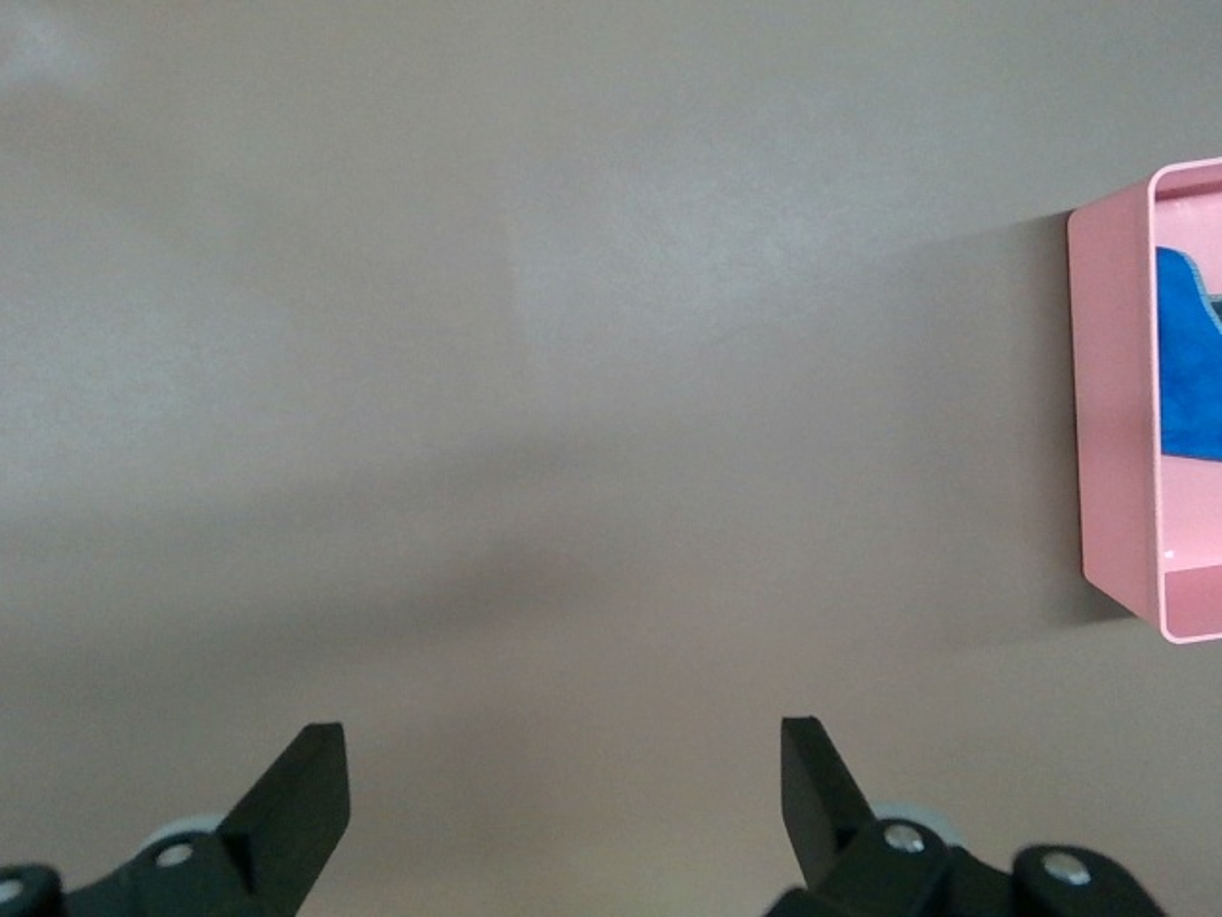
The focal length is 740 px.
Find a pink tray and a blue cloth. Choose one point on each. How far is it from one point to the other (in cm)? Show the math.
Pink tray: pixel (1152, 505), depth ≈ 50.2 cm
Blue cloth: pixel (1190, 329), depth ≈ 54.7 cm
Offset across the image ≈ 14.3 cm
Depth offset = 54.7 − 50.2 = 4.5 cm
Distance = √(offset across the image² + depth offset²) = √(14.3² + 4.5²) = 15.0 cm
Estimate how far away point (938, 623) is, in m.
0.612
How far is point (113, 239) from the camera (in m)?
0.570
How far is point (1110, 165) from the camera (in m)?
0.553
